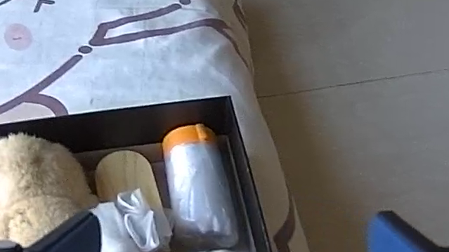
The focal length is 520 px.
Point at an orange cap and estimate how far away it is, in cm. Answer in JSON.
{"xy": [192, 134], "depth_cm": 38.6}
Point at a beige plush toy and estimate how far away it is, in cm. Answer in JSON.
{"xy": [31, 184], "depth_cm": 31.6}
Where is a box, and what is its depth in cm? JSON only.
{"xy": [98, 134], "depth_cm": 38.1}
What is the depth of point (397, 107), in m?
0.696
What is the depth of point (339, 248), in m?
0.557
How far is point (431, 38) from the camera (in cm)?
79.7
